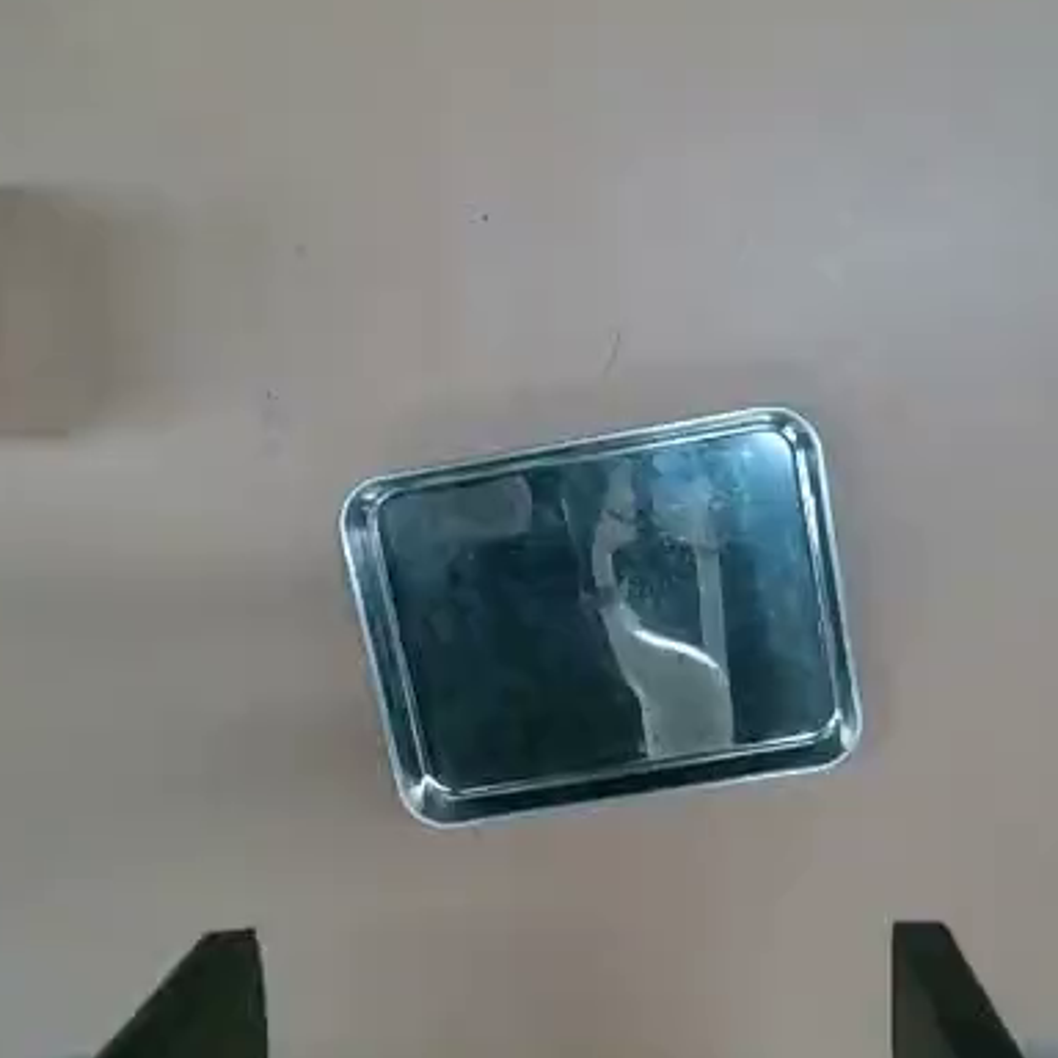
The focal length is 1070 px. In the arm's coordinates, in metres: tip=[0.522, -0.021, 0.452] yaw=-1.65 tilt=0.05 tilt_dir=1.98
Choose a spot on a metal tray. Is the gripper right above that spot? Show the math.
Metal tray: pixel (602, 615)
Going straight down, the gripper lands at: (671, 544)
Error right in the image ≈ -0.039 m
Error up in the image ≈ -0.040 m
Image right, in the arm's axes = (cos(yaw), sin(yaw)) = (cos(-1.65), sin(-1.65)) = (-0.079, -0.997)
Image up, in the arm's axes = (-sin(yaw), cos(yaw)) = (0.997, -0.079)
Move = error right × image right + error up × image up = -0.039 × (-0.079, -0.997) + (-0.040) × (0.997, -0.079) = (-0.037, 0.042) m
Target = tip + move = (0.522, -0.021) + (-0.037, 0.042) = (0.485, 0.021) m
Length of the move = √((-0.037)² + 0.042²) = 0.056 m
Lined up (within 0.02 m)? 0.056 ≥ 0.02, so no
